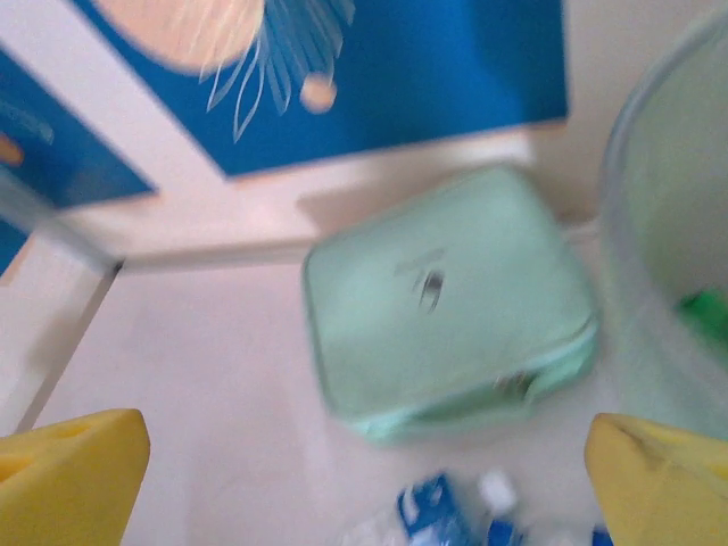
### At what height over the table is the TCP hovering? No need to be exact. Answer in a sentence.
To bring its tips level with the table, the hand must descend 347 mm.

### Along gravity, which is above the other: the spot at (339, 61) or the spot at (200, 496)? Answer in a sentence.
Of the spot at (339, 61) and the spot at (200, 496), the spot at (339, 61) is higher.

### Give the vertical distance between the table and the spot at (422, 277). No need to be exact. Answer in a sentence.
The spot at (422, 277) is 85 mm above the table.

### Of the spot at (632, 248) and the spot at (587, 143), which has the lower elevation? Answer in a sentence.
The one that's lower is the spot at (587, 143).

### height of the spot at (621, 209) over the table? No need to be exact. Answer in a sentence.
The spot at (621, 209) is 280 mm above the table.

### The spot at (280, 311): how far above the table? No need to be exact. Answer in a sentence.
Relative to the table, the height of the spot at (280, 311) is 0 mm.

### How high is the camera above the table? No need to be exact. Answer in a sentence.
The lens's height over the table is 436 mm.

